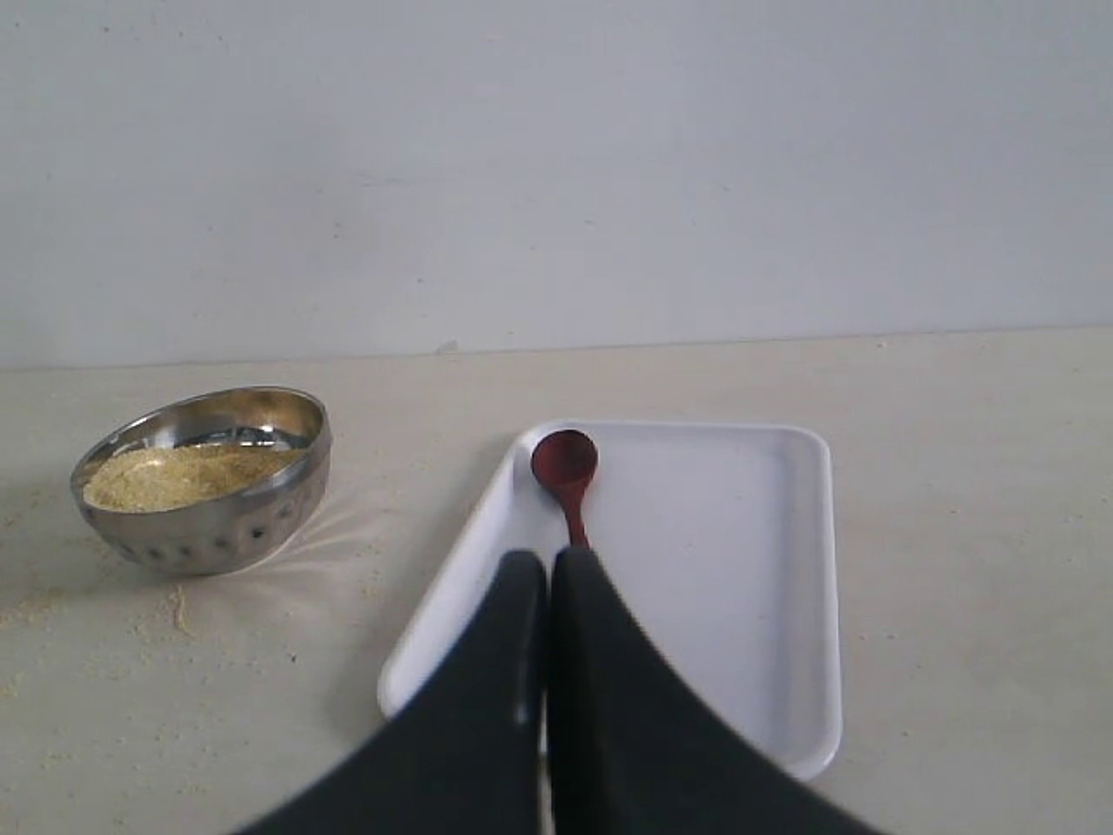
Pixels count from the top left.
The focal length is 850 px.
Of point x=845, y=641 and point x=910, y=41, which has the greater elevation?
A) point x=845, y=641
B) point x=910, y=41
B) point x=910, y=41
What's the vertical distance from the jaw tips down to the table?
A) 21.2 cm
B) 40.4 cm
A) 21.2 cm
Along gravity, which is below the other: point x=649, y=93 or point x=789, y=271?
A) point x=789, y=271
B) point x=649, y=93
A) point x=789, y=271
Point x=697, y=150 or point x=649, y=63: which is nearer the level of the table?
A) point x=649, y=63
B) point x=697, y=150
B) point x=697, y=150
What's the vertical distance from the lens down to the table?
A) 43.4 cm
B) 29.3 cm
B) 29.3 cm
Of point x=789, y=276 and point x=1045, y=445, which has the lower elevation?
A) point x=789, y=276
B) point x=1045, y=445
B) point x=1045, y=445
